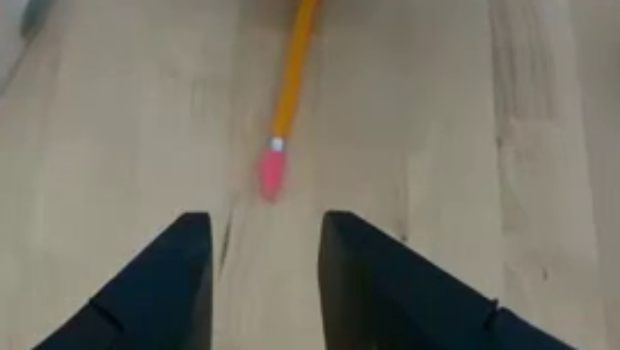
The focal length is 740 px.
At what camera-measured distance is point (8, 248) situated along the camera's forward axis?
35.5cm

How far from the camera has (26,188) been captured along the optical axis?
1.198 ft

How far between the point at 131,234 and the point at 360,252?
289 mm

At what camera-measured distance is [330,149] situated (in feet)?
1.29

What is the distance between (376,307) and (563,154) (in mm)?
351

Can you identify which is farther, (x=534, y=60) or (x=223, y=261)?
(x=534, y=60)

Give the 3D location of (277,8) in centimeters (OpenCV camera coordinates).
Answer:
(-1.9, -9.5, 41.8)

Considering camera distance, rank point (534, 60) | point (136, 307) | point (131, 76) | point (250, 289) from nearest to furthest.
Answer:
point (136, 307) → point (250, 289) → point (131, 76) → point (534, 60)

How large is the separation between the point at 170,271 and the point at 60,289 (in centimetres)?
29.0

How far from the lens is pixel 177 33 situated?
1.327ft

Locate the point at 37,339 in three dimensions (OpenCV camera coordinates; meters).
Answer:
(-0.131, 0.079, 0.344)

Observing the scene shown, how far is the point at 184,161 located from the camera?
382mm

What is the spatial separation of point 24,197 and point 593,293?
287mm

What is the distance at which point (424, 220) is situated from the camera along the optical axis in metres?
0.39

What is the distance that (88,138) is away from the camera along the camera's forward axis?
37.8 cm

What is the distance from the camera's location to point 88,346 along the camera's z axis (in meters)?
0.07

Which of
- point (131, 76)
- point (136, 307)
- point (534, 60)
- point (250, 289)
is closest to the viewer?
point (136, 307)

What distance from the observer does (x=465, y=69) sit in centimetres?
42.1

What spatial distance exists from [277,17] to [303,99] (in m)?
0.05

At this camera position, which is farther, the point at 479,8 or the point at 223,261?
the point at 479,8

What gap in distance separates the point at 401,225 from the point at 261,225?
7.0cm

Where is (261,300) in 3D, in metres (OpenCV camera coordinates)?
(-0.025, 0.061, 0.365)
